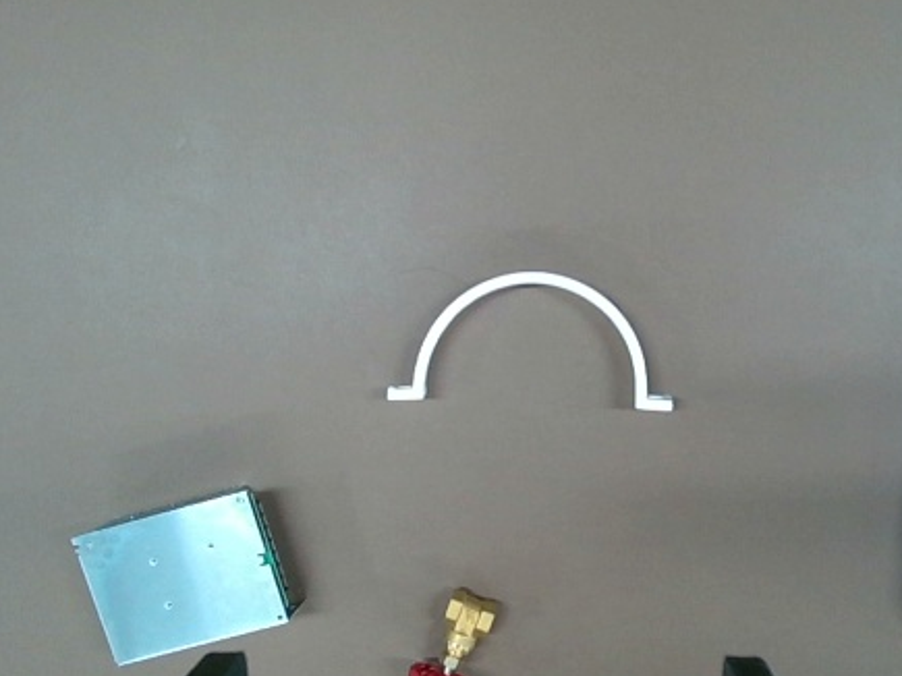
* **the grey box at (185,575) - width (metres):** 0.133
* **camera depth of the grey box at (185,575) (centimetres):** 55.9
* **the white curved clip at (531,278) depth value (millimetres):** 550
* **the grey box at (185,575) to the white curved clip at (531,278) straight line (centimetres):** 31.8
